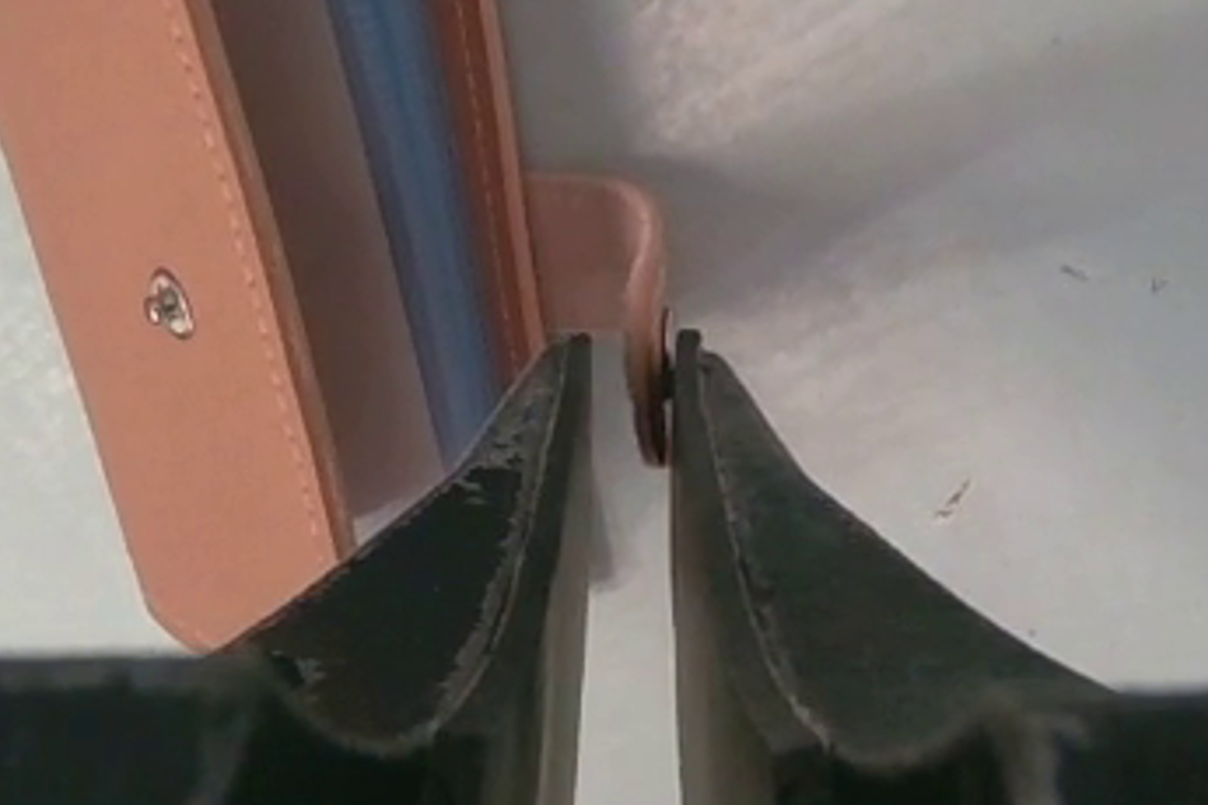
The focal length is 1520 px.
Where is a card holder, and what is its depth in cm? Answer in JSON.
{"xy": [316, 260], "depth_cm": 17.9}
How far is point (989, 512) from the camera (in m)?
0.18
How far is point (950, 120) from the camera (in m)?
0.17
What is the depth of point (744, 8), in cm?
17.1
